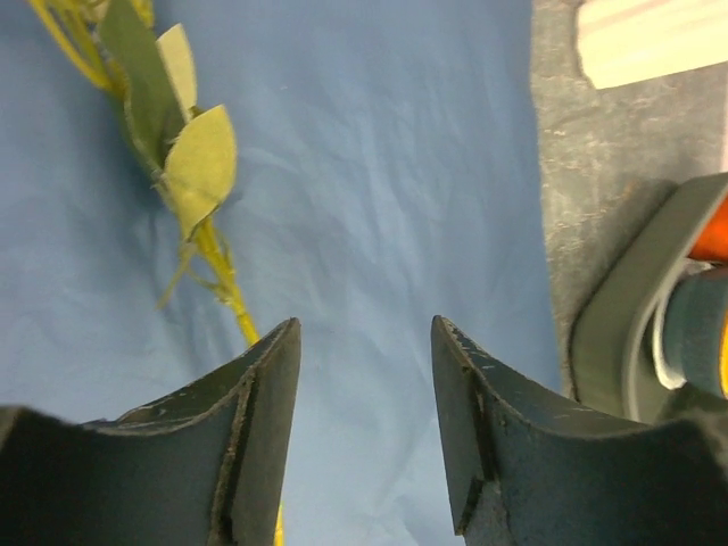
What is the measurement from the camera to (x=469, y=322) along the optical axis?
0.310 metres

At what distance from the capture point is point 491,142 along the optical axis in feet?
1.012

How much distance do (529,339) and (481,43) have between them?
21.7cm

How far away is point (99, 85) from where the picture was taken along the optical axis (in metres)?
0.171

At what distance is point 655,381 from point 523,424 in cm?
54.3

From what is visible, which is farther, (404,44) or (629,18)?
(629,18)

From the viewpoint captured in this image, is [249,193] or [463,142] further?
[463,142]

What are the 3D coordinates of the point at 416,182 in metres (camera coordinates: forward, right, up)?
(0.271, 0.028, 0.056)

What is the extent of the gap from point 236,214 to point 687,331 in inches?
17.99

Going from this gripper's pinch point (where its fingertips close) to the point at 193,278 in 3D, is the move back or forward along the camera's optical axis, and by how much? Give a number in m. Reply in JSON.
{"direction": "forward", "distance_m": 0.050}

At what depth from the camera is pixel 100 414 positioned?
18.1 cm

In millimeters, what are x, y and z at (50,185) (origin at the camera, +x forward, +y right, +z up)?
(165, -120, 33)

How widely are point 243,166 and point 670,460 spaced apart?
202 mm

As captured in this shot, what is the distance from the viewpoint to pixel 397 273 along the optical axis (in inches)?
10.60

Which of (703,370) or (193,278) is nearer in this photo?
(193,278)

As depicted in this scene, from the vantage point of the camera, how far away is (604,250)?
42.0 cm

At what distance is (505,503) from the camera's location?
7.0 cm

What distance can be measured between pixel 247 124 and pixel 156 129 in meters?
0.057

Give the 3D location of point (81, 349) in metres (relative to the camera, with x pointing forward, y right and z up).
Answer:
(0.175, -0.115, -0.030)

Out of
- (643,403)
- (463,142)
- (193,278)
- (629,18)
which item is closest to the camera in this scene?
(193,278)

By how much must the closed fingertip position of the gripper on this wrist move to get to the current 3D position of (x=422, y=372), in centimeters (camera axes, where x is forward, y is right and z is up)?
(13.9, 3.5, -4.5)

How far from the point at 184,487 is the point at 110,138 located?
0.164m

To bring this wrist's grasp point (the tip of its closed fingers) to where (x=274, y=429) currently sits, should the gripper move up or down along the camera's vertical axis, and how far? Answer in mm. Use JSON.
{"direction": "down", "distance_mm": 18}

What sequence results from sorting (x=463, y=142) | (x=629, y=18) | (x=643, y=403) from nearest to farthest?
1. (x=463, y=142)
2. (x=629, y=18)
3. (x=643, y=403)

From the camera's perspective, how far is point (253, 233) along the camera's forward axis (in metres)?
0.213

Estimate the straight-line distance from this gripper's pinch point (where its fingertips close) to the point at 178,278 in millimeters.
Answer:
96

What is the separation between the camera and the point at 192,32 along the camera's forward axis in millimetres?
188
